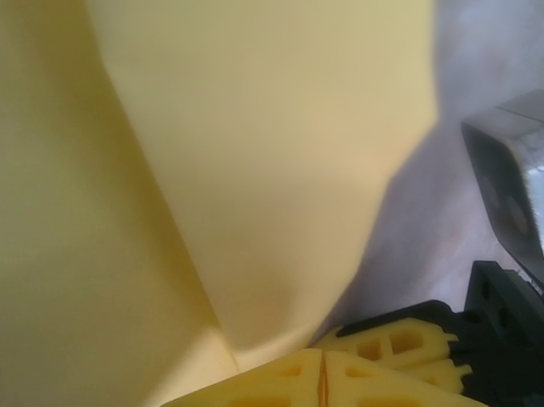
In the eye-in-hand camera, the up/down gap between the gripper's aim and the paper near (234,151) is 4.5 centimeters up.
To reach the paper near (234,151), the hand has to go left.
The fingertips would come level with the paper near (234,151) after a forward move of 1.8 centimeters.
